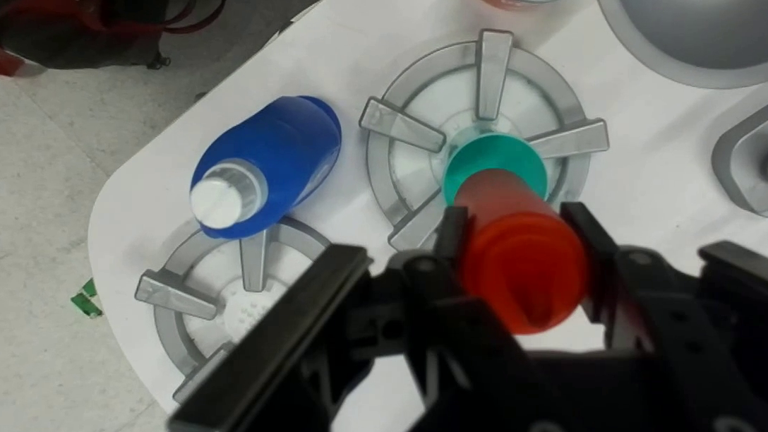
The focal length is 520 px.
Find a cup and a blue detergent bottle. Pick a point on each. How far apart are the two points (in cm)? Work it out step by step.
Cup: at (492, 152), depth ≈ 22.9 cm
Blue detergent bottle: at (278, 157), depth ≈ 21.8 cm
Difference in the image plane ≈ 9.2 cm
Depth difference = 22.9 - 21.8 = 1.1 cm
Total distance = √(difference in the image plane² + depth difference²) = √(9.2² + 1.1²) = 9.3 cm
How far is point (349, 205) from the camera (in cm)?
31.7
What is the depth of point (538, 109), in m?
0.298
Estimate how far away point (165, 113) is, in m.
0.752
